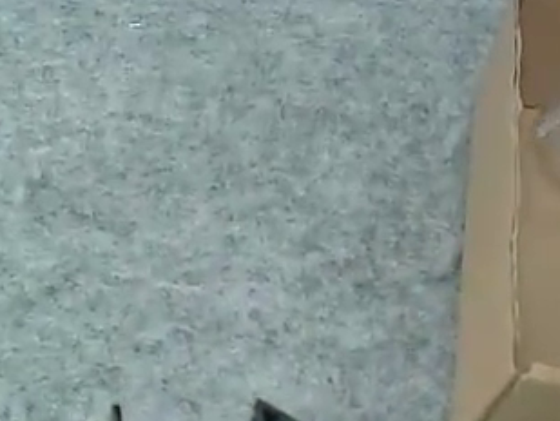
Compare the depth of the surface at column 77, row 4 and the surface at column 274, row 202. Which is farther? The surface at column 77, row 4.
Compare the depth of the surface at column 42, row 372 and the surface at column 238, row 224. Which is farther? The surface at column 238, row 224.
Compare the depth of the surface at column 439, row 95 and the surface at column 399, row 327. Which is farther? The surface at column 439, row 95.
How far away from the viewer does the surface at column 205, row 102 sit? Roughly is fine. About 35 cm.
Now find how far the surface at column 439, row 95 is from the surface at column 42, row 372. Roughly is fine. About 20 cm.
